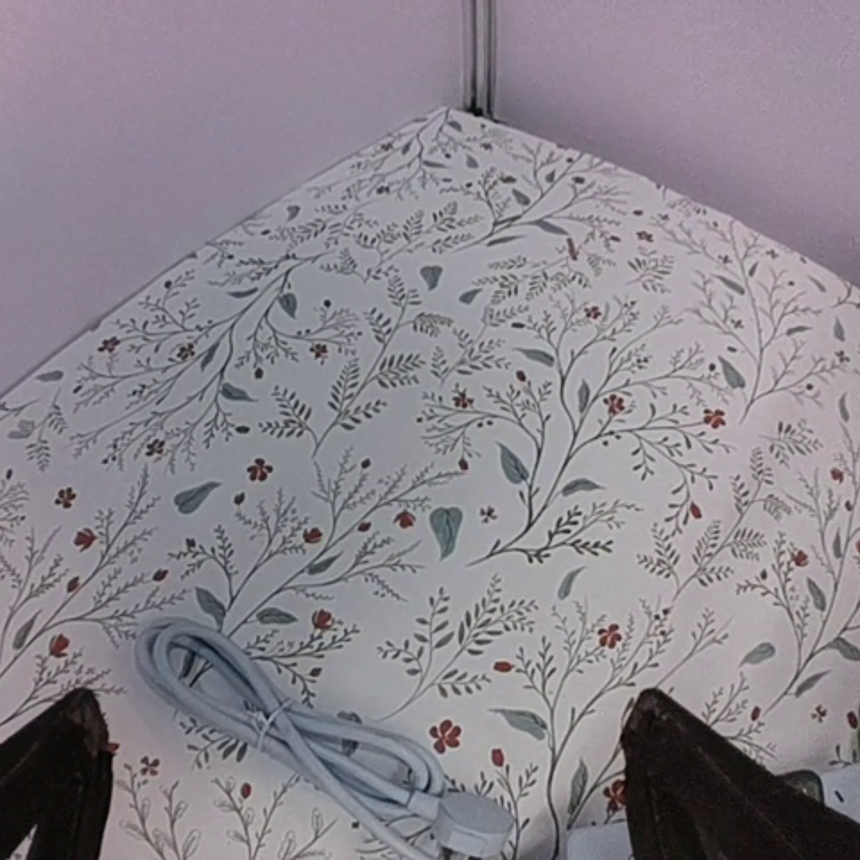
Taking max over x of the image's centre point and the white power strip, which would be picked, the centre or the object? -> the object
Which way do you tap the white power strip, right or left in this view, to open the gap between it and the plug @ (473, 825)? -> right
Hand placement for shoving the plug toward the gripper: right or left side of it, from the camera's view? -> right
